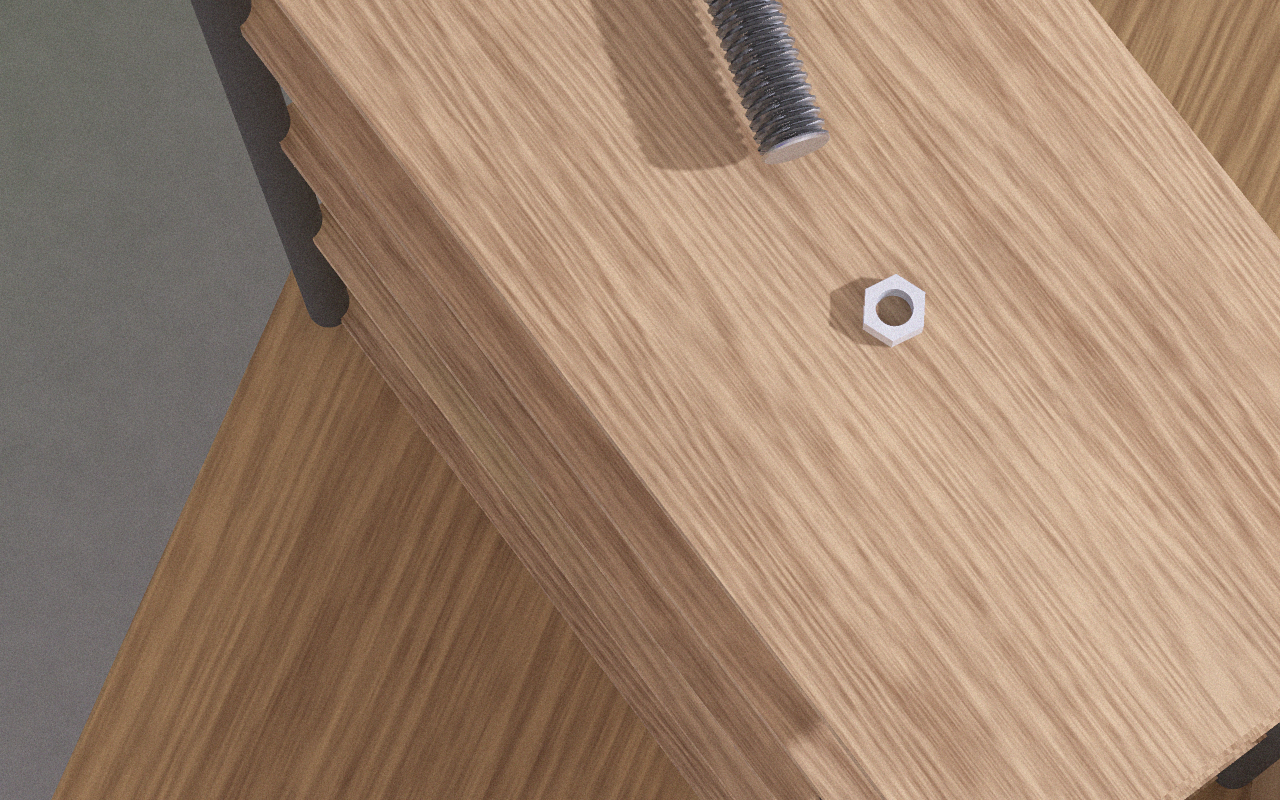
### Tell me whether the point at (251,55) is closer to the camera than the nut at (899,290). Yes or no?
No

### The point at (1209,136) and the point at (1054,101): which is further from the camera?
It's the point at (1209,136).

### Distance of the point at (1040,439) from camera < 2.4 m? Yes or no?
Yes

